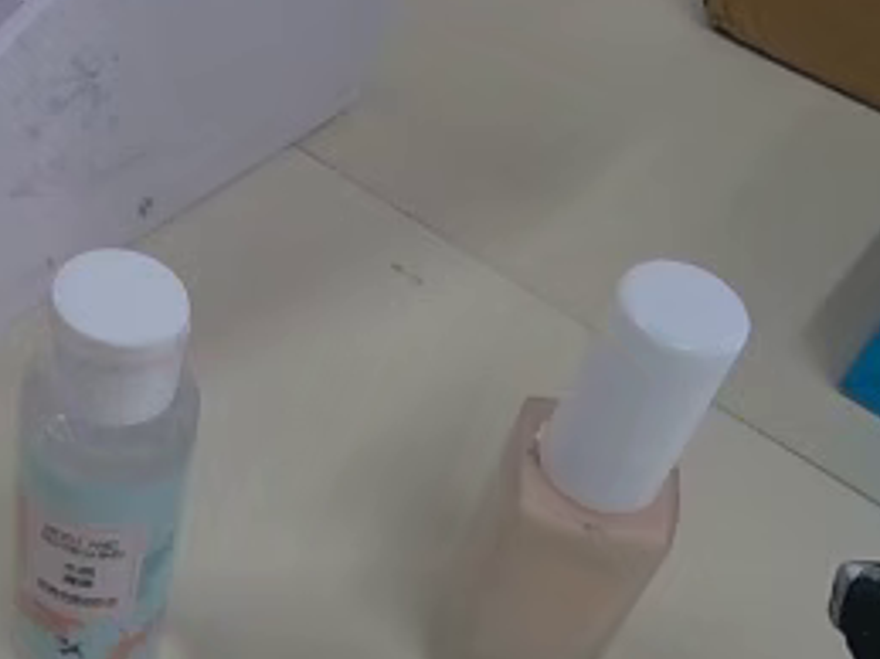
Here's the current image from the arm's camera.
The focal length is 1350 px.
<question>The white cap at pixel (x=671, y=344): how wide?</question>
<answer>2.2 cm</answer>
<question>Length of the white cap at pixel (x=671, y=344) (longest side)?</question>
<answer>4.8 cm</answer>
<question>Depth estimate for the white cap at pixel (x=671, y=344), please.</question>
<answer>22.7 cm</answer>
